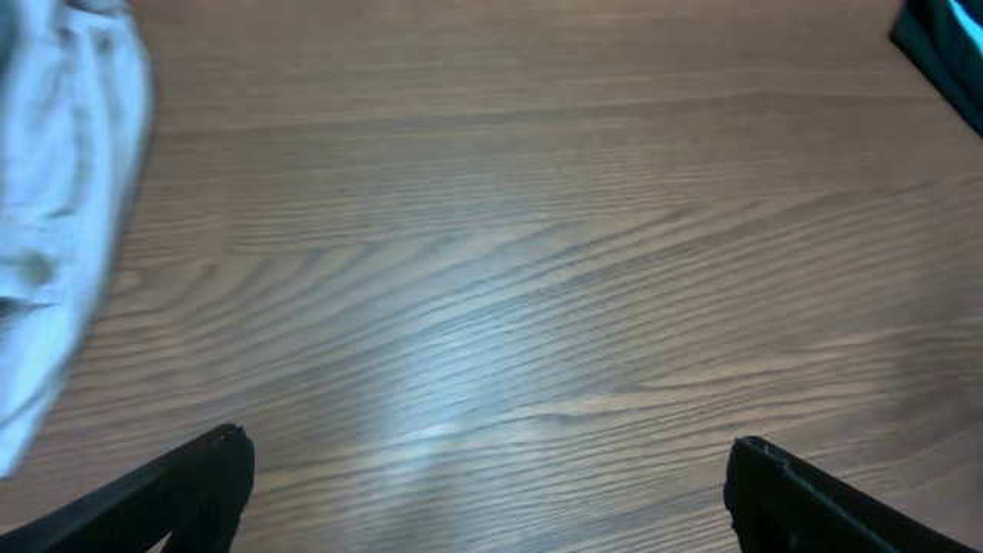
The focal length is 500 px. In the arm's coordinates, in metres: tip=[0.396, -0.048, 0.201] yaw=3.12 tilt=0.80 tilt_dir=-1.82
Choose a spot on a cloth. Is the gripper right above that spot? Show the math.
Cloth: at (77, 77)
Going straight down, the gripper lands at: (409, 445)
Offset right in the image ≈ -0.193 m
Offset up in the image ≈ 0.187 m
Image right, in the arm's axes = (cos(yaw), sin(yaw)) = (cos(3.12), sin(3.12)) = (-1.000, 0.022)
Image up, in the arm's axes = (-sin(yaw), cos(yaw)) = (-0.022, -1.000)
Move = offset right × image right + offset up × image up = -0.193 × (-1.000, 0.022) + 0.187 × (-0.022, -1.000) = (0.189, -0.191) m
New position = tip + move = (0.396, -0.048) + (0.189, -0.191) = (0.585, -0.239) m
Length of the move = √(0.189² + (-0.191)²) = 0.269 m
Lined up (within 0.02 m)? 0.269 ≥ 0.02, so no
